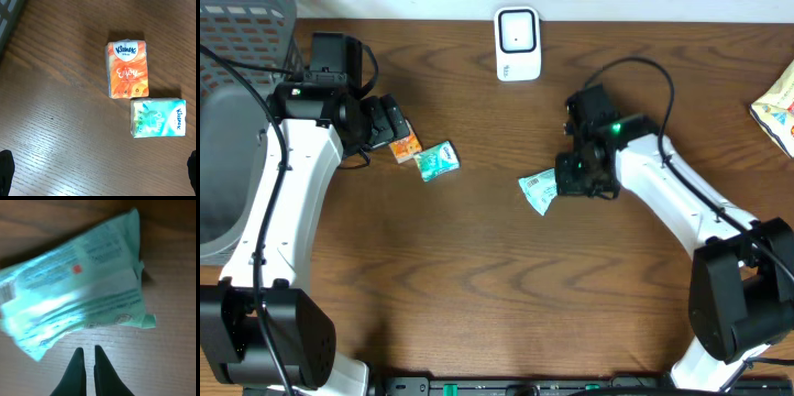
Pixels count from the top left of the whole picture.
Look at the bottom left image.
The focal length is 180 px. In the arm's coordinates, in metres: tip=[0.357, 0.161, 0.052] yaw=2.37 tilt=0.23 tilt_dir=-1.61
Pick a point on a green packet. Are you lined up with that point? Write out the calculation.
Green packet: pixel (70, 303)
Going straight down, the gripper lands at: (95, 319)
Offset right in the picture ≈ -0.013 m
Offset up in the picture ≈ 0.024 m
Picture right, in the arm's axes = (cos(yaw), sin(yaw)) = (cos(2.37), sin(2.37)) = (-0.717, 0.697)
Picture up, in the arm's axes = (-sin(yaw), cos(yaw)) = (-0.697, -0.717)
Move = offset right × picture right + offset up × picture up = -0.013 × (-0.717, 0.697) + 0.024 × (-0.697, -0.717) = (-0.007, -0.026) m
Target = tip + move = (0.357, 0.161) + (-0.007, -0.026) = (0.350, 0.135) m
Length of the move = √((-0.007)² + (-0.026)²) = 0.027 m
Lined up (within 0.02 m)? 0.027 ≥ 0.02, so no
